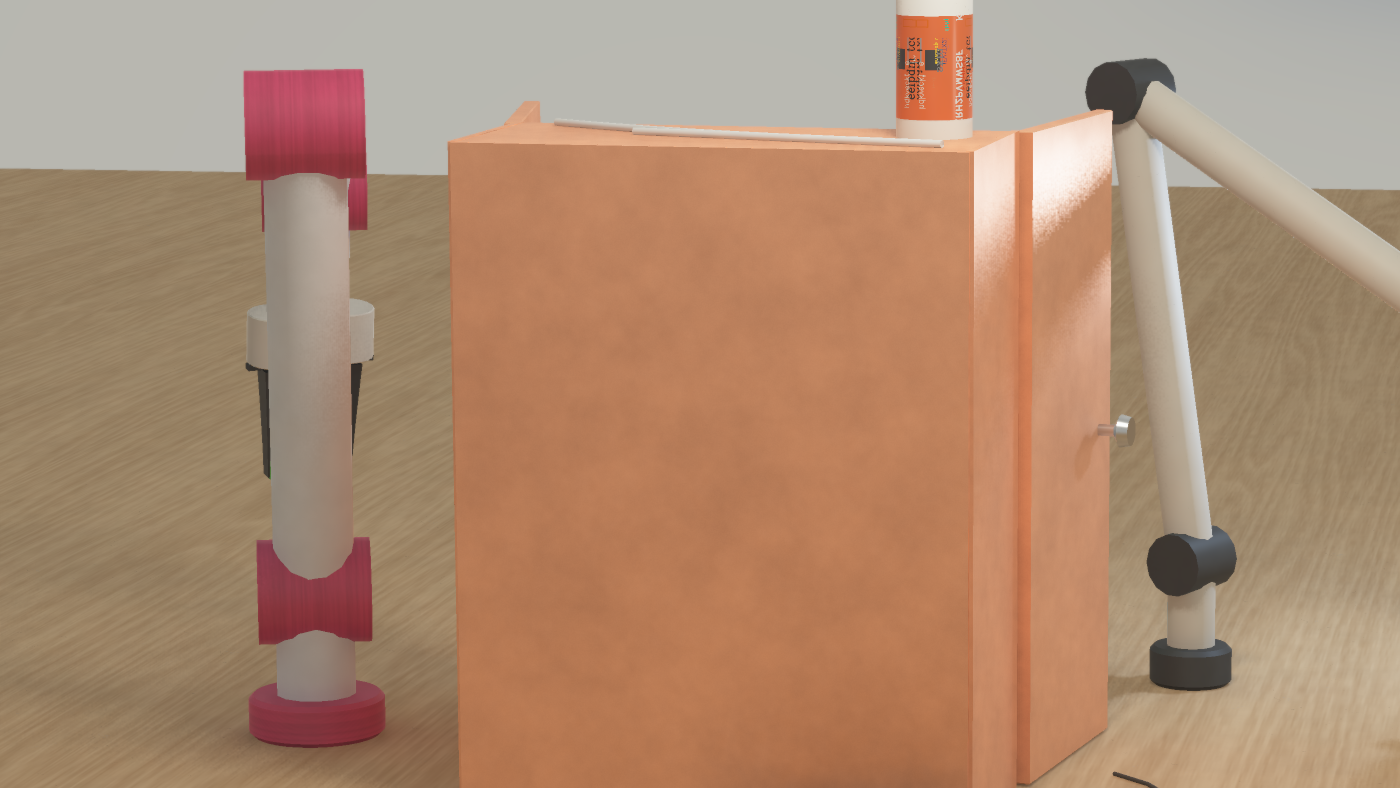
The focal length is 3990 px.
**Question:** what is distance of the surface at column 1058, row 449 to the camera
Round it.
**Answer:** 11 ft.

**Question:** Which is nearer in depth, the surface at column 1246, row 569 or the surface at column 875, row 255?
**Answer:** The surface at column 875, row 255.

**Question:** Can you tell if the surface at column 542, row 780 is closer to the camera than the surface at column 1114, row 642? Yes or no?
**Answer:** Yes.

